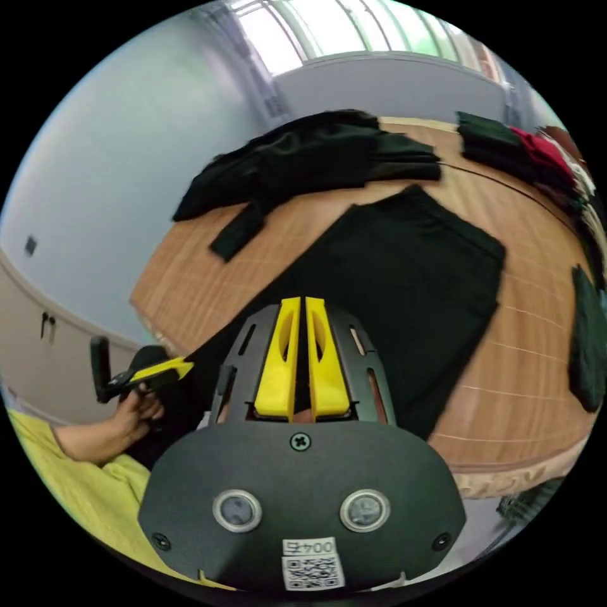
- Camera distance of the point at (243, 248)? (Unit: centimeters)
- 50.5 centimeters.
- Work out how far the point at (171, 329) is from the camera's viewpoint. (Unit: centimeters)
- 47.1 centimeters.
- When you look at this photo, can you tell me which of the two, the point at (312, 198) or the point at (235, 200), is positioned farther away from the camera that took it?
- The point at (235, 200).
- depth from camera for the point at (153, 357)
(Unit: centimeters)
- 40.9 centimeters.
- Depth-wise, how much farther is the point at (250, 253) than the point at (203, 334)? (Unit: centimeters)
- 7.1 centimeters.
